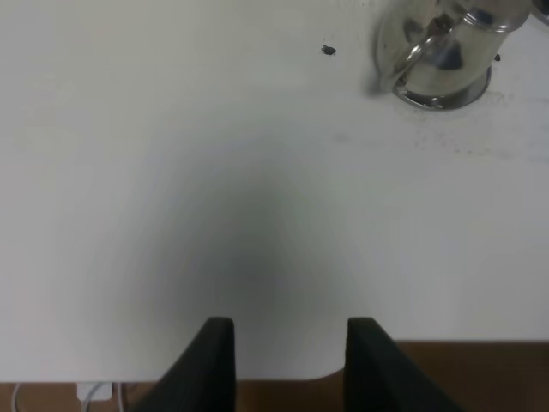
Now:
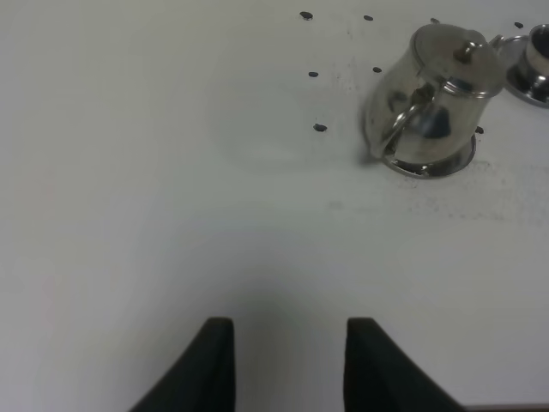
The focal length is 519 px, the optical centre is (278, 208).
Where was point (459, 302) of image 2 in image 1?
[456, 241]
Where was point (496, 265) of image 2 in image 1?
[497, 204]
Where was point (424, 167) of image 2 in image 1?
[434, 99]
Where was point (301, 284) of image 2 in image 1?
[301, 220]
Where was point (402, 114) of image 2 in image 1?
[418, 47]
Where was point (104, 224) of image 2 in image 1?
[104, 153]
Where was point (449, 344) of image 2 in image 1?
[441, 281]
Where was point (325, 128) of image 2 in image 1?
[334, 51]
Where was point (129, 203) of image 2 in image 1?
[128, 131]
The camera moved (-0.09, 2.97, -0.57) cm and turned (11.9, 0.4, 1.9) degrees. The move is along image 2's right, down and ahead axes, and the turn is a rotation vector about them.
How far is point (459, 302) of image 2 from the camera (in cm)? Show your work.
Same point in image 1: (456, 241)
Lens distortion: small
Corrected for the turn = (456, 241) rotated by (-11.9, -0.4, -1.9) degrees = (461, 346)
Disparity in y = 346 - 302 = 44 px
Pixels from centre = 346 - 208 = 138 px
Depth = (focal length * move down - pixels from centre * move ahead) / disparity = (519 * 2.97 - 138 * (-0.57)) / 44 = (1541.43 - (-78.66)) / 44 = 1620.09 / 44 = 36.8 cm
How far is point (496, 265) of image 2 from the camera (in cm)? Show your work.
Same point in image 1: (497, 204)
Lens distortion: small
Corrected for the turn = (497, 204) rotated by (-11.9, -0.4, -1.9) degrees = (498, 306)
Disparity in y = 306 - 265 = 41 px
Pixels from centre = 306 - 208 = 98 px
Depth = (focal length * move down - pixels from centre * move ahead) / disparity = (519 * 2.97 - 98 * (-0.57)) / 41 = (1541.43 - (-55.86)) / 41 = 1597.29 / 41 = 39.0 cm
